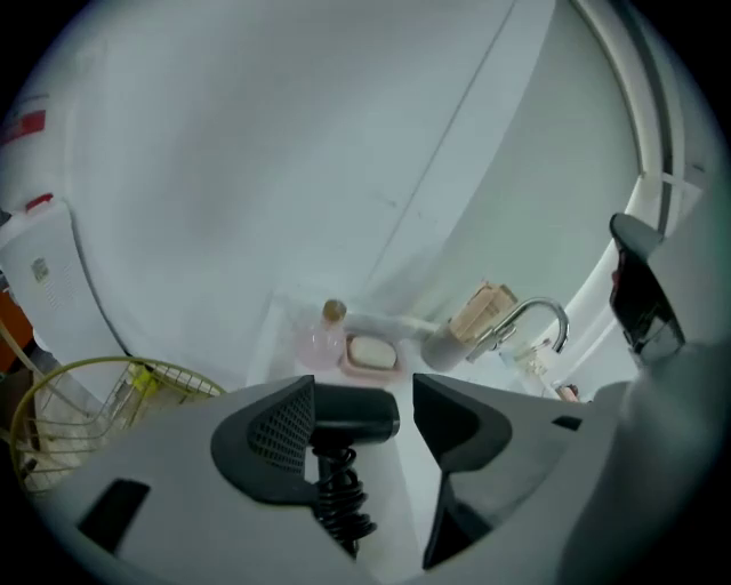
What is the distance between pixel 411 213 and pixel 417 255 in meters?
0.07

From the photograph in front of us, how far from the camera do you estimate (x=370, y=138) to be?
0.680ft

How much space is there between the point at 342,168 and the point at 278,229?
0.454 feet

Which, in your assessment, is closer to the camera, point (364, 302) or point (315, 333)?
point (315, 333)

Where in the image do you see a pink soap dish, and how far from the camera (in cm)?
(371, 353), 30.0 cm

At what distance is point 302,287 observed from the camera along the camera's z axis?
0.999ft

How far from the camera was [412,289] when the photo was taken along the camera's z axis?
1.097 ft

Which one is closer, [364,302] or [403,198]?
[403,198]

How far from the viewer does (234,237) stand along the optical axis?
0.815ft

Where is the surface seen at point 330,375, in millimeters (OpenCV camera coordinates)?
(-57, 135, 261)

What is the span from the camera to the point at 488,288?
1.024 ft

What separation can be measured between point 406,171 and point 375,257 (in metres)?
0.15

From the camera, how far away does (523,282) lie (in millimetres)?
491

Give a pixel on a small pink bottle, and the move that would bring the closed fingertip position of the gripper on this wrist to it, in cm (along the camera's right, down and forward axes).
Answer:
(329, 335), offset (-6.1, 1.0, 13.5)

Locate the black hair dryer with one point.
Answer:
[356, 415]

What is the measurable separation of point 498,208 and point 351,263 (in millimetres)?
413

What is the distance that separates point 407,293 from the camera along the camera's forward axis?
337mm

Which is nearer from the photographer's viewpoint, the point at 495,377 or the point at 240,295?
the point at 240,295

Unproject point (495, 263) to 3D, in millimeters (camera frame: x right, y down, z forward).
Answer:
(376, -84, 430)

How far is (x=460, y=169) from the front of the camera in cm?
22.9
